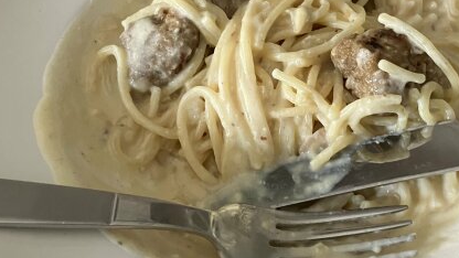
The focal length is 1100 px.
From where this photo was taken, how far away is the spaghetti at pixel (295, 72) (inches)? About 18.7 in.
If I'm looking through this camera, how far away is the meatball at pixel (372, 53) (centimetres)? About 45.0 cm.
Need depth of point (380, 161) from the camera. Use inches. About 17.2 in.
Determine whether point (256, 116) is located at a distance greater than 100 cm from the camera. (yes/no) No.
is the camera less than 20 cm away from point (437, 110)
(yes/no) No.
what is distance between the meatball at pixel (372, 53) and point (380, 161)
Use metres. About 0.045 m.
